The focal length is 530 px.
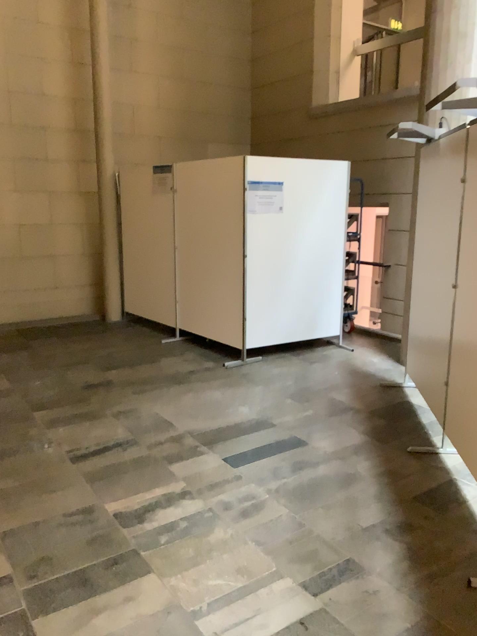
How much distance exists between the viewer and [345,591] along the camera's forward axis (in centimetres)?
212

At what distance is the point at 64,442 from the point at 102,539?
3.52 ft

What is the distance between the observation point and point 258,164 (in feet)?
16.2

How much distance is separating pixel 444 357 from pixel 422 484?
0.83m

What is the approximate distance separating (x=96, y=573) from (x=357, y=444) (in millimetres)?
1816

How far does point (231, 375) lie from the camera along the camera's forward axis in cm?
470

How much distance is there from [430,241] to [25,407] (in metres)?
3.11

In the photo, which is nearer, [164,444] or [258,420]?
[164,444]

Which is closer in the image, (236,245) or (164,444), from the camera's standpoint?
(164,444)

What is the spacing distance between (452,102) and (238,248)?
2.58 meters

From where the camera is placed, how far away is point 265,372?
15.8ft

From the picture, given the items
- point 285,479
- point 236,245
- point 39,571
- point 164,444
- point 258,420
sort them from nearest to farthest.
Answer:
1. point 39,571
2. point 285,479
3. point 164,444
4. point 258,420
5. point 236,245

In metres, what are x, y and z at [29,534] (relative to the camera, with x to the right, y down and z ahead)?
(-0.97, 1.01, 2.47)

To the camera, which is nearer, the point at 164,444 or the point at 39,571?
the point at 39,571

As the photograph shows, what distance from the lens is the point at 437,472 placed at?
10.1 feet

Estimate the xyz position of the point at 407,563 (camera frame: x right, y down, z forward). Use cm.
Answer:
(72, 106, 229)

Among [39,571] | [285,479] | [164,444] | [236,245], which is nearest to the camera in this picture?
[39,571]

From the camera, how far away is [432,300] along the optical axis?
3.54 m

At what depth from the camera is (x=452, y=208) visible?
3.29 meters

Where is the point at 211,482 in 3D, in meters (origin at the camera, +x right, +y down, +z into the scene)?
(-0.16, 0.92, 2.94)

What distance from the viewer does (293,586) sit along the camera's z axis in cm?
215

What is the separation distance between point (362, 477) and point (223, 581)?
44.7 inches

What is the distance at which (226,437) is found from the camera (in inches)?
138
